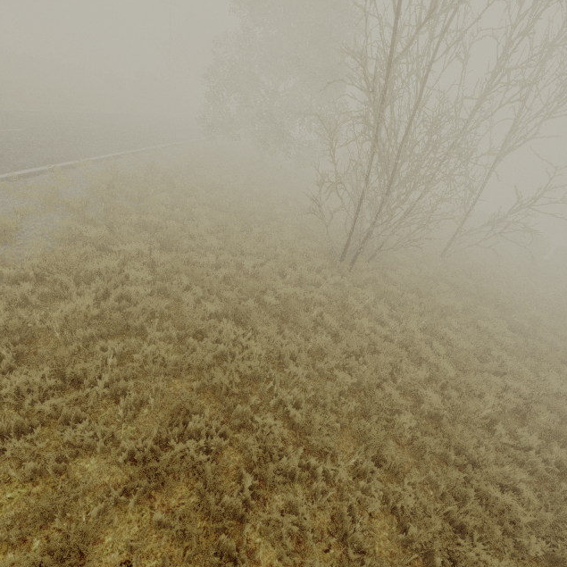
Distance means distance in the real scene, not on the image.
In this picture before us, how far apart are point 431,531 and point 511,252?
2485cm

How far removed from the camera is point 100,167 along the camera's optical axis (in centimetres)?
1293

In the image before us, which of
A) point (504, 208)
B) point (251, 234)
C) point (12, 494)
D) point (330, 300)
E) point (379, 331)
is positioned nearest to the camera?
point (12, 494)

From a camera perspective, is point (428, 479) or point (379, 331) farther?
point (379, 331)

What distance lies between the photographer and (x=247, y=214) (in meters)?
12.6

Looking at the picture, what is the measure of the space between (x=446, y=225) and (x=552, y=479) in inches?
914

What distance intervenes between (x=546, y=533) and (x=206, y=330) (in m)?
6.77

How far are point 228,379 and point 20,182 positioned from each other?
10.3 metres

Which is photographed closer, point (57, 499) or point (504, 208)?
point (57, 499)

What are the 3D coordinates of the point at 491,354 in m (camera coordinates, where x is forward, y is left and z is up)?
(9.05, -6.58, -2.26)

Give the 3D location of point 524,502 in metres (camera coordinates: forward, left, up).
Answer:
(4.82, -4.05, -3.68)

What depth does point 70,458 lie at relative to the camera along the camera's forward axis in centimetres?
369

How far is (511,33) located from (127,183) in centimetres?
1455

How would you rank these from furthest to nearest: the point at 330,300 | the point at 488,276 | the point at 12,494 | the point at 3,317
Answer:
1. the point at 488,276
2. the point at 330,300
3. the point at 3,317
4. the point at 12,494

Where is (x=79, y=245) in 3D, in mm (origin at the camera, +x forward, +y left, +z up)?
(6893, 4918, 907)

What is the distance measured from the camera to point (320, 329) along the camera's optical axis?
24.8 ft

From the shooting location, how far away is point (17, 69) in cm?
2840

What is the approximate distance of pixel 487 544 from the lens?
13.5 feet

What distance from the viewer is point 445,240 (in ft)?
60.2

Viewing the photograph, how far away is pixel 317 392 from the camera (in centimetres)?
599

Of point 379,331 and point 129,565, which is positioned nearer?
point 129,565

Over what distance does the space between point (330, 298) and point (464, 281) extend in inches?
320

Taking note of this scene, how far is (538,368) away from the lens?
27.8 ft
